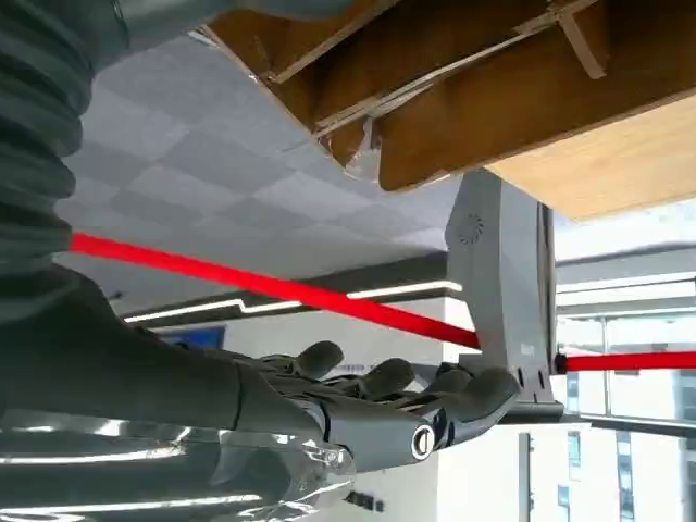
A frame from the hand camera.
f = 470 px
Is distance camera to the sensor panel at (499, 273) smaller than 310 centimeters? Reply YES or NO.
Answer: YES.
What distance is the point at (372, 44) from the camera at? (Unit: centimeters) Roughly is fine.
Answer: About 18 centimeters from the camera.
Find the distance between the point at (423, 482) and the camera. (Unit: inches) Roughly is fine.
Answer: About 122 inches from the camera.
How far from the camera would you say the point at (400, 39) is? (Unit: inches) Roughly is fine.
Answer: Roughly 7 inches from the viewpoint.
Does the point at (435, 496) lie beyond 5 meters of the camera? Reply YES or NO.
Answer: NO.
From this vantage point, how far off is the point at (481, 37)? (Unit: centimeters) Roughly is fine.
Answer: 14 centimeters, roughly.
